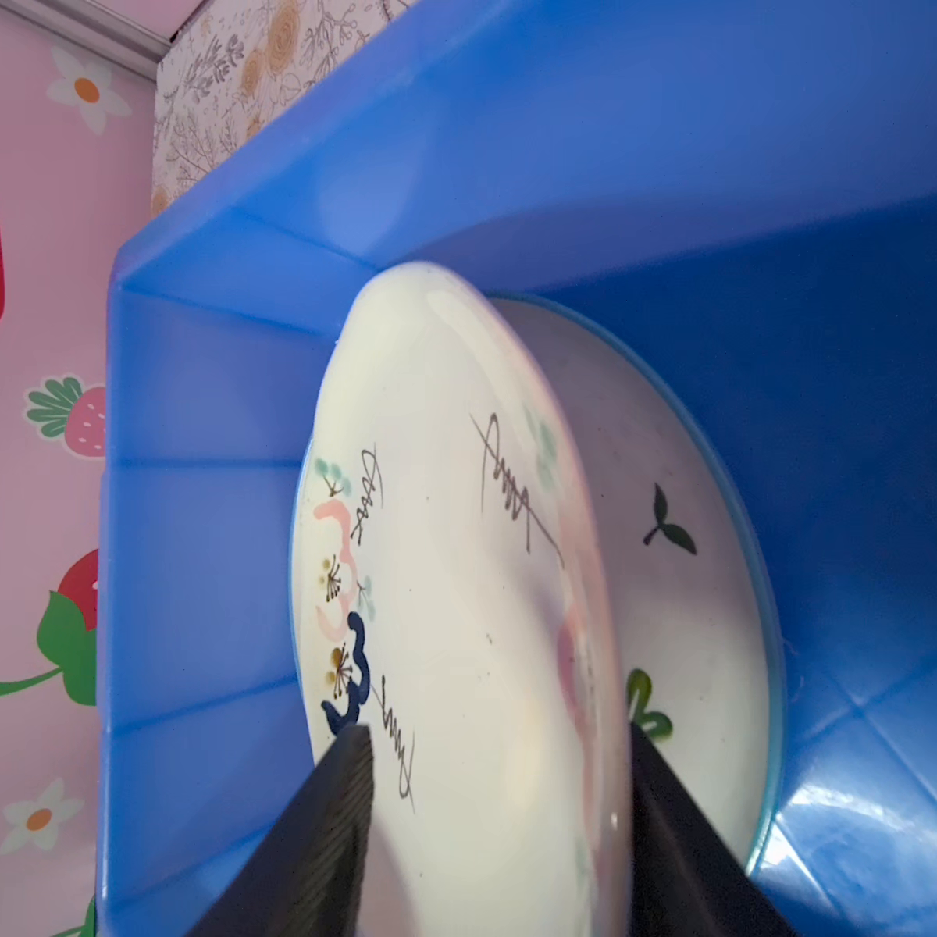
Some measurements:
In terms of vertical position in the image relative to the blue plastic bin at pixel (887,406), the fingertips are further down.
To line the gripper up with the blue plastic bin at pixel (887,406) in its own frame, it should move 9.1 centimeters to the right and 4.4 centimeters up.
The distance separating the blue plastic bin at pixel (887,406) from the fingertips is 11.2 centimeters.
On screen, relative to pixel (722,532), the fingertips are lower.
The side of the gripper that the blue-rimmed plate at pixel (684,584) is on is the right.
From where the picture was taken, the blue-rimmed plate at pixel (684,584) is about 13.7 centimeters away.
